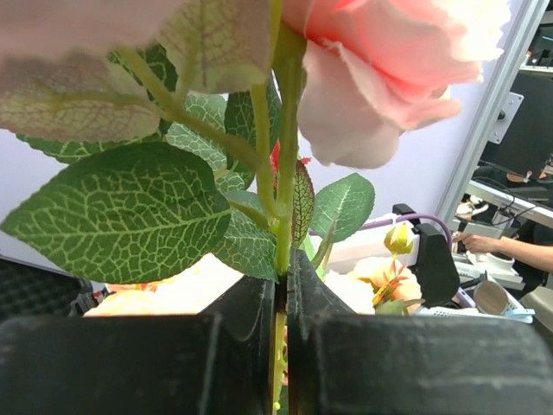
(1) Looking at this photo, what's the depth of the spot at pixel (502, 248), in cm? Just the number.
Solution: 135
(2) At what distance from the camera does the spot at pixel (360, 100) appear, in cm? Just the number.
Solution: 8
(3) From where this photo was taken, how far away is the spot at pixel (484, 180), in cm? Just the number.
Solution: 92
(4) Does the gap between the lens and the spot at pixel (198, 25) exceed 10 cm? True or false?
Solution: False.
